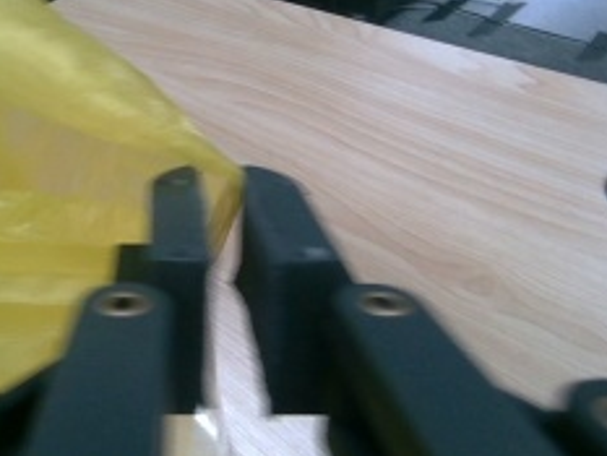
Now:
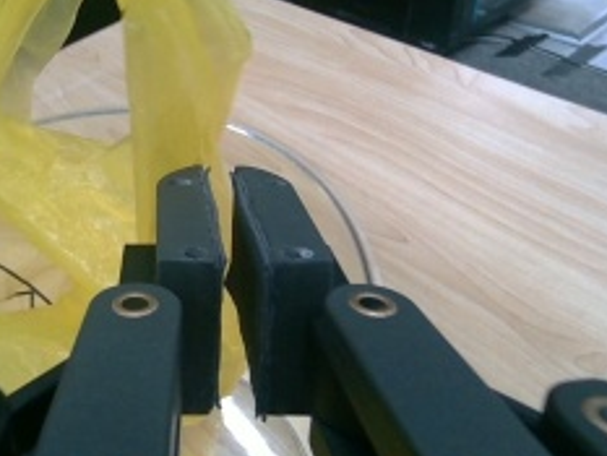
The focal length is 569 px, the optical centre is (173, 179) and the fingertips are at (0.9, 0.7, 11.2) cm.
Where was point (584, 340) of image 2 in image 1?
[472, 265]
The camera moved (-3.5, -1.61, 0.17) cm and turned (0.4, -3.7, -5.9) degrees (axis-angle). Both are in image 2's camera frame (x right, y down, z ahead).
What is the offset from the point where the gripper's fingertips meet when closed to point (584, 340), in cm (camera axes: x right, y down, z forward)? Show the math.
In image 1: (472, 265)
Lens distortion: small
Corrected for the turn = (472, 265) rotated by (-0.4, 3.7, 5.9) degrees = (510, 306)
Parallax in x = 510 - 584 = -74 px
Pixels from centre = 510 - 173 = 337 px
Depth = (focal length * move right - pixels from centre * move ahead) / parallax = (569 * (-3.5) - 337 * 0.17) / (-74) = (-1991.5 - 57.29) / (-74) = -2048.79 / (-74) = 27.7 cm
Right of the camera ~ 20.3 cm
Down from the camera ~ 7.9 cm
From the fingertips = (right, down, depth) - fingertips = (20.3, 7.9, 27.7) - (0.9, 0.7, 11.2) = (19.4, 7.2, 16.5) cm
Between the fingers? no
